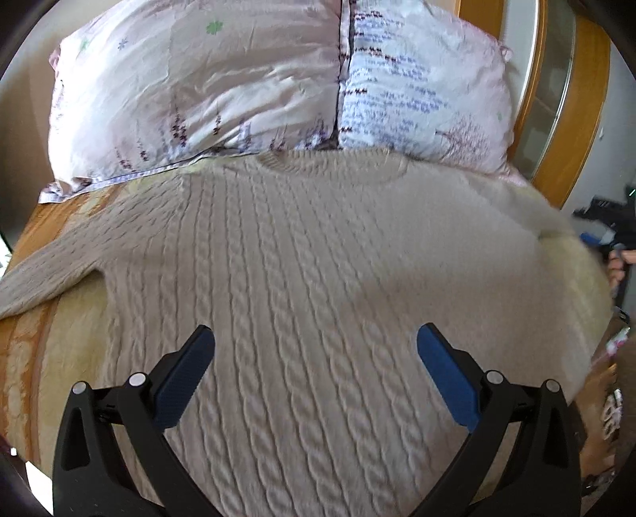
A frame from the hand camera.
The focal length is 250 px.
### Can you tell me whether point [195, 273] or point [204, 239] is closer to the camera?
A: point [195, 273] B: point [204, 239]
A

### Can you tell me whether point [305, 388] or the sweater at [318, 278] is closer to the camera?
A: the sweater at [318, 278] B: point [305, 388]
B

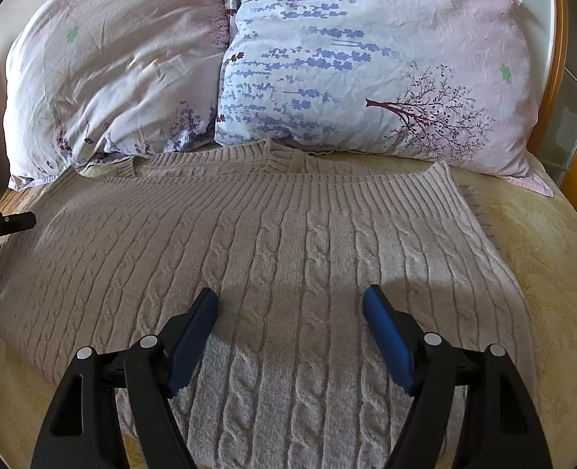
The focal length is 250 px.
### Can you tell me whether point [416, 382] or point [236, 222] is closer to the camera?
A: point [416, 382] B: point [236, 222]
A

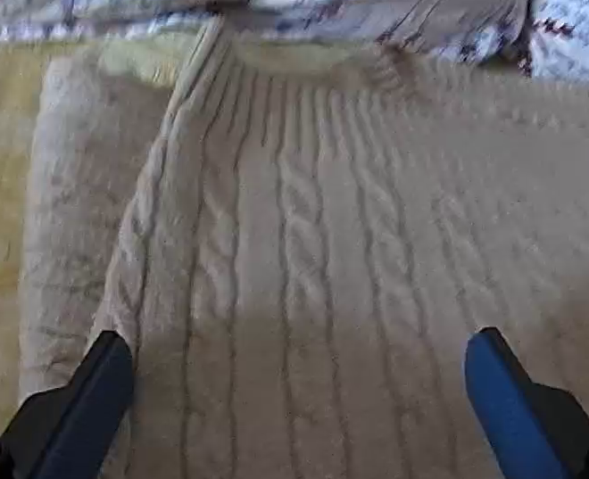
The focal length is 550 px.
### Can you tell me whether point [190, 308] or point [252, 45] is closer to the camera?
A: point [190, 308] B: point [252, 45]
A

